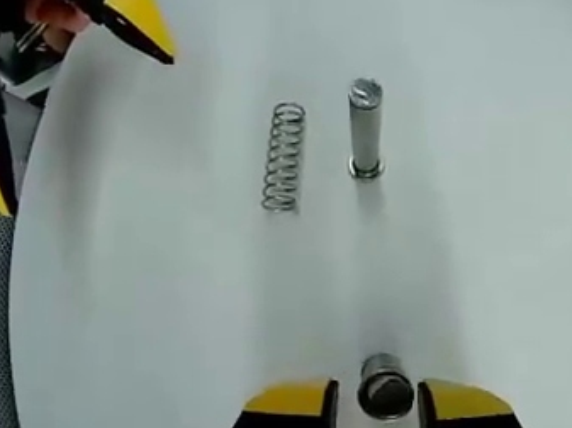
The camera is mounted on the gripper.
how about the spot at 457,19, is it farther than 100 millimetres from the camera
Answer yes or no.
yes
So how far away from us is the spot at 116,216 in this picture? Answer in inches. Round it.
about 7 inches
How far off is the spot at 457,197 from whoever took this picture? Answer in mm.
about 156 millimetres
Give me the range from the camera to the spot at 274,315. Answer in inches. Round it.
about 6 inches
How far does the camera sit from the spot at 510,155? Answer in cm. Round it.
about 16 centimetres
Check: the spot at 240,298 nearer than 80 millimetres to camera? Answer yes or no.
no
